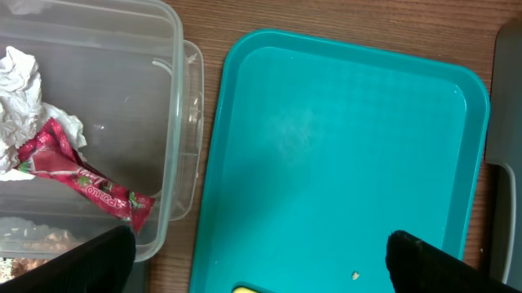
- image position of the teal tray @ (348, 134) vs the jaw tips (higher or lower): Higher.
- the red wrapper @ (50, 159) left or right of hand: Left.
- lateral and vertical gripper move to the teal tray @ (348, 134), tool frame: Right: 99 mm, down: 48 mm.
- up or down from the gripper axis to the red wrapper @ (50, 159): Down.
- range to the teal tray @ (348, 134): 301 mm.
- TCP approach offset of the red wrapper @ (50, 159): 130 mm.
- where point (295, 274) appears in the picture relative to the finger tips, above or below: Below.
